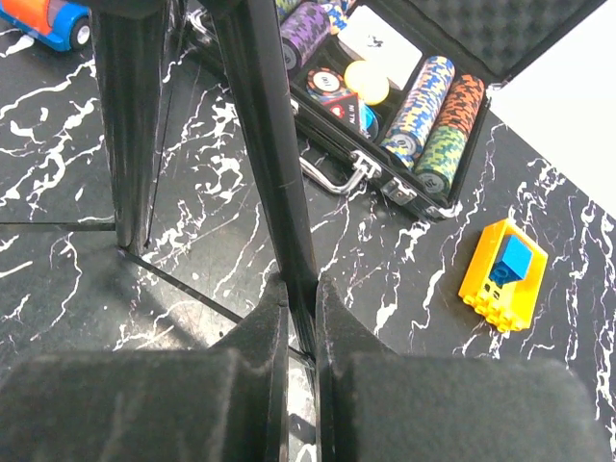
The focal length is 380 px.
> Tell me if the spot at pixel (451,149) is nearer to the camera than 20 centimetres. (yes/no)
no
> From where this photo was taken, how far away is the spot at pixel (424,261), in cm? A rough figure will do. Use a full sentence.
Looking through the camera, the spot at pixel (424,261) is about 38 centimetres away.
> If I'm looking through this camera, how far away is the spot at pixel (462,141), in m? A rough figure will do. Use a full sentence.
Looking through the camera, the spot at pixel (462,141) is about 0.39 metres away.
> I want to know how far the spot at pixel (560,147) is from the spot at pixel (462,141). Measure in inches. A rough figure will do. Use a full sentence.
The vector from the spot at pixel (560,147) to the spot at pixel (462,141) has a length of 9 inches.
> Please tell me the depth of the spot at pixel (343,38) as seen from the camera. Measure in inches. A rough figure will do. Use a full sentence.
Measured from the camera, the spot at pixel (343,38) is 16 inches away.
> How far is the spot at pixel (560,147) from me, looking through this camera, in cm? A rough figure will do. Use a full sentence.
From where the picture was taken, the spot at pixel (560,147) is about 51 centimetres away.
